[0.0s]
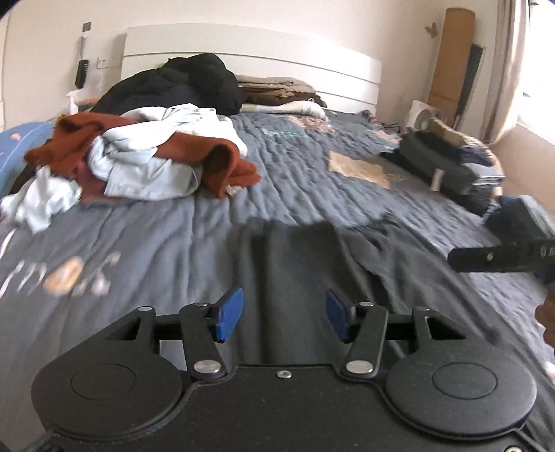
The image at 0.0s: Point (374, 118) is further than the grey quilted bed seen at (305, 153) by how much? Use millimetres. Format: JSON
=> {"answer_mm": 780}
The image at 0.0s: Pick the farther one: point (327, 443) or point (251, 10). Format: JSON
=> {"answer": "point (251, 10)"}
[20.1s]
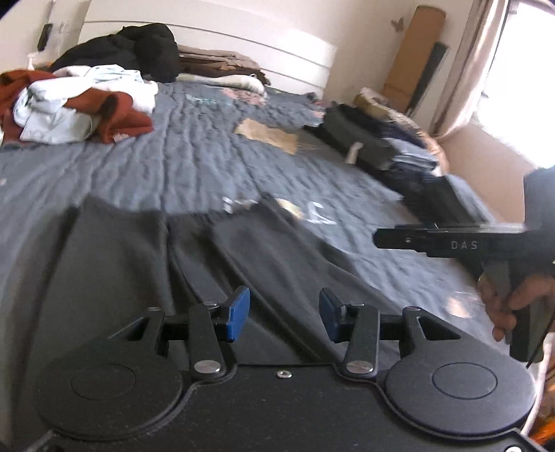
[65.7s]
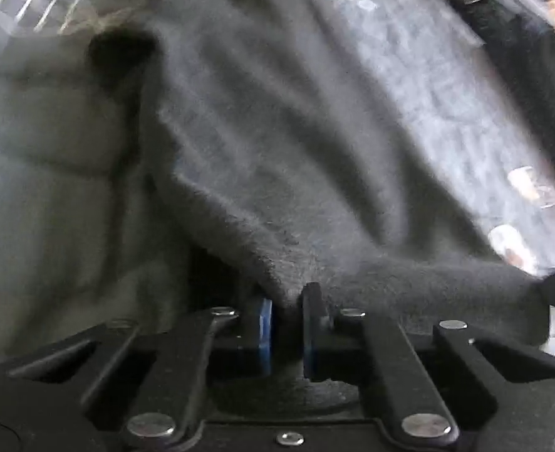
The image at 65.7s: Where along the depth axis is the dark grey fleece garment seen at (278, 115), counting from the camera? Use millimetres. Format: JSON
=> {"answer_mm": 232}
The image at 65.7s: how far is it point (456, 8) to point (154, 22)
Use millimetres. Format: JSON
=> {"answer_mm": 714}
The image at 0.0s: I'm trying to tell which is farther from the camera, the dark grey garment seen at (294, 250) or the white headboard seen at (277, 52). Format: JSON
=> {"answer": "white headboard"}
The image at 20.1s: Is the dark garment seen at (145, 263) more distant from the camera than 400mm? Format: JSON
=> {"answer": false}
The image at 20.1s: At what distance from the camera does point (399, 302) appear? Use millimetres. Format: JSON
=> {"answer_mm": 323}
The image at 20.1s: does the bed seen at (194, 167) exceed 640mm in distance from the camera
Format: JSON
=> {"answer": false}
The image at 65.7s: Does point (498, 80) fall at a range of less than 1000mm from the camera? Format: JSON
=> {"answer": true}
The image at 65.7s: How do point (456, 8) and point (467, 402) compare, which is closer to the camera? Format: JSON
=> {"answer": "point (467, 402)"}
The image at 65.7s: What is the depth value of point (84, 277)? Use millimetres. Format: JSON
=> {"answer_mm": 165}
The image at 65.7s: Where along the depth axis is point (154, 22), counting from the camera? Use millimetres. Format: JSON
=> {"answer_mm": 227}
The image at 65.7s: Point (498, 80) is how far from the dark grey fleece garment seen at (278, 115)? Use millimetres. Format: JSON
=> {"answer_mm": 565}
